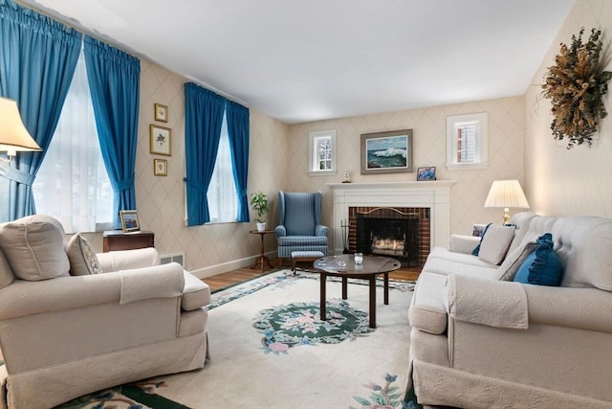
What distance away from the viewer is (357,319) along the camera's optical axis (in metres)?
2.71

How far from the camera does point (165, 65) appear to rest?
3.68 metres

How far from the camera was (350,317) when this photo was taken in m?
2.77

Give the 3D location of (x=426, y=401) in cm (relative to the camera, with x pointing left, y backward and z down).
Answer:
(-61, -156, 99)

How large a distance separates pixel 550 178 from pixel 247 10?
341 cm

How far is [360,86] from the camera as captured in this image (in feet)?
14.1

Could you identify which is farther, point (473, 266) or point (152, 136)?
point (152, 136)

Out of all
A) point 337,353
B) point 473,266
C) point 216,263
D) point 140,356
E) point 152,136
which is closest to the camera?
point 140,356

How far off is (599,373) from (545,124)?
294cm

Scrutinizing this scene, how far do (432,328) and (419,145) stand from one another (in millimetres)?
4206

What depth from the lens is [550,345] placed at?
1400 millimetres

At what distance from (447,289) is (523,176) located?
4044 mm

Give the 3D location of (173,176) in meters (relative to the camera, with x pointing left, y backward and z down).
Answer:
(1.65, -3.88, -0.35)

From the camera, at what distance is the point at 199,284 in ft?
6.67

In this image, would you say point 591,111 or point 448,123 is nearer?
point 591,111

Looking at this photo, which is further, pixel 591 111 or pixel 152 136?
pixel 152 136

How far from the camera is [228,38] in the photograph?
10.0 feet

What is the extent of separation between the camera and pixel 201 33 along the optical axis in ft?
9.70

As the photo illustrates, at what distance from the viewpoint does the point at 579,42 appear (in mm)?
2256

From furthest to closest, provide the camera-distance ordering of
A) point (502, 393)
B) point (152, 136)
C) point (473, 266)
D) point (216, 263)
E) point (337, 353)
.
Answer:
point (216, 263), point (152, 136), point (473, 266), point (337, 353), point (502, 393)

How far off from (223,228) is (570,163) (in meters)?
4.11

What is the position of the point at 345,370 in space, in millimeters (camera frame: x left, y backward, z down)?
(-244, -1910, 1016)

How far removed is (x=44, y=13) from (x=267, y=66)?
205cm
